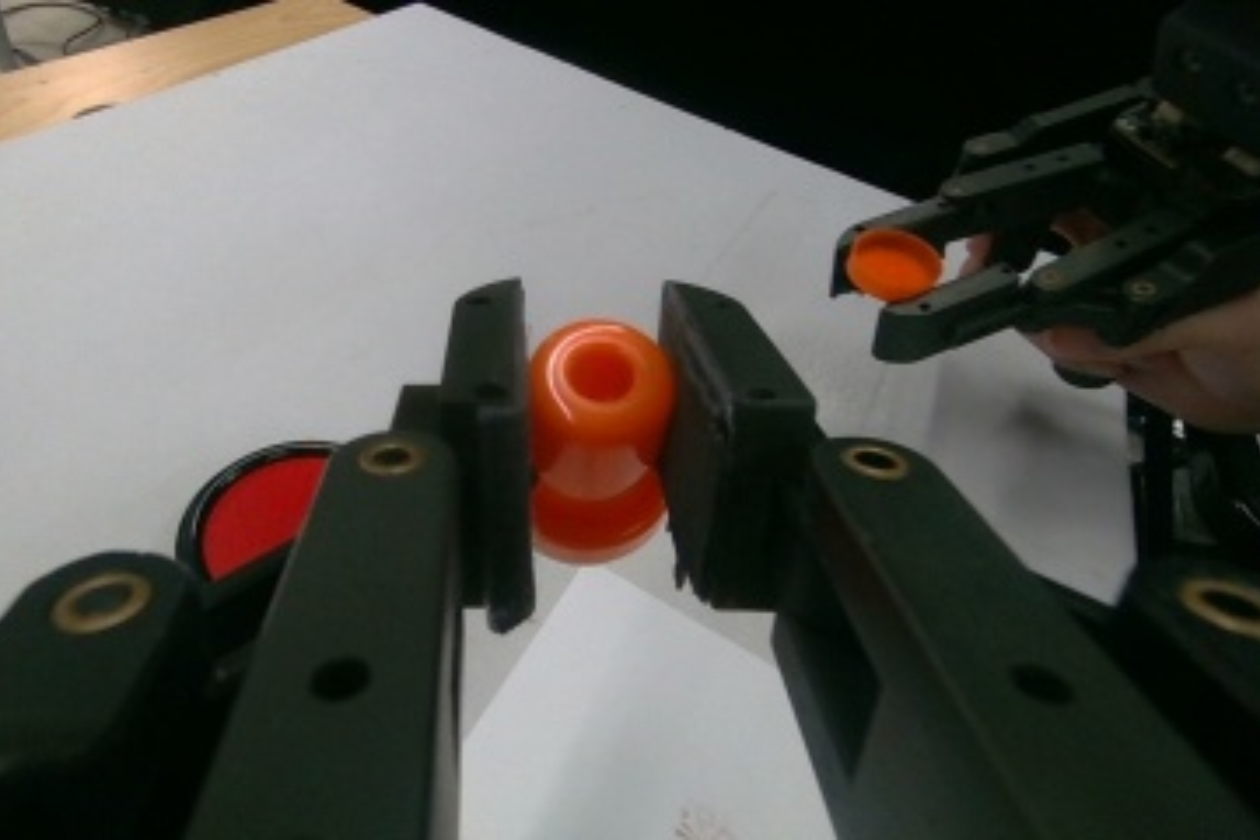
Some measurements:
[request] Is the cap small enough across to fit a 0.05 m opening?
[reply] yes
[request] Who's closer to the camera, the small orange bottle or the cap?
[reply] the small orange bottle
